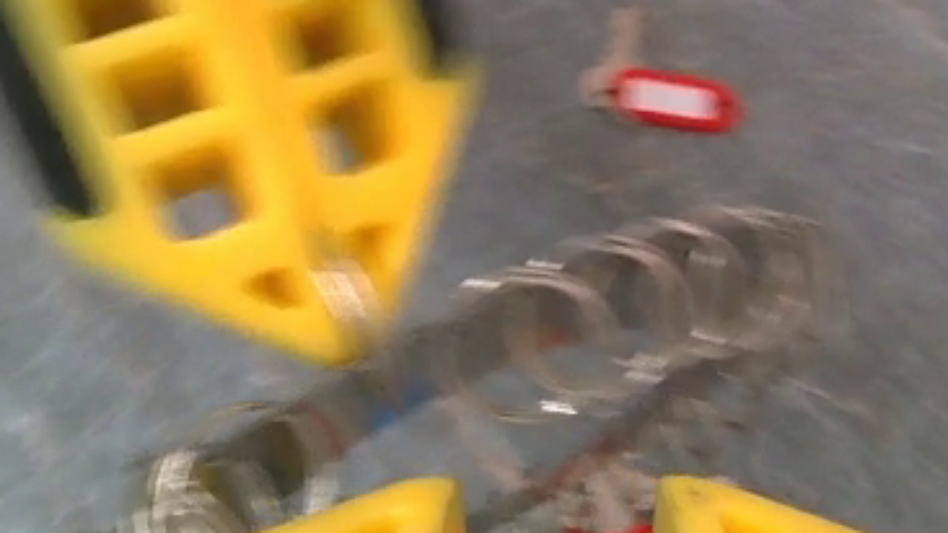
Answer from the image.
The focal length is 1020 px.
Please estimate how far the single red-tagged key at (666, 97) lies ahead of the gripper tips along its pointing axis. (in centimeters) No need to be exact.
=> 27
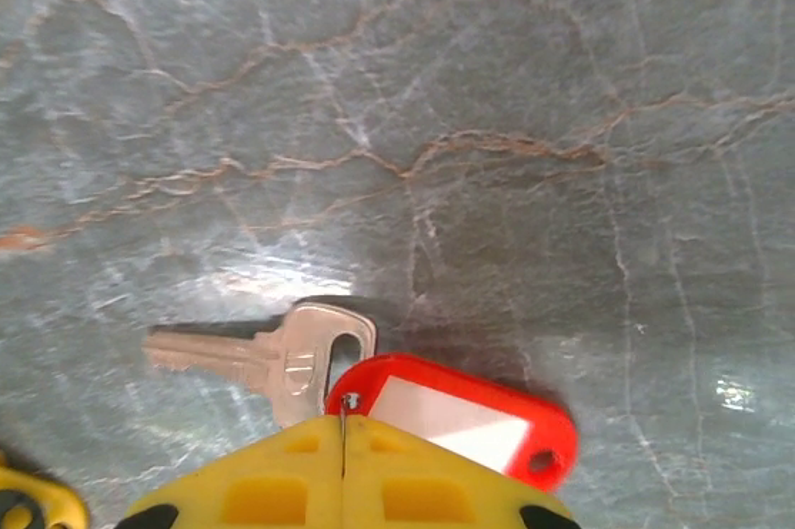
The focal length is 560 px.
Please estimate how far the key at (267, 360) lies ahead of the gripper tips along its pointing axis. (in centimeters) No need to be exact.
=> 2
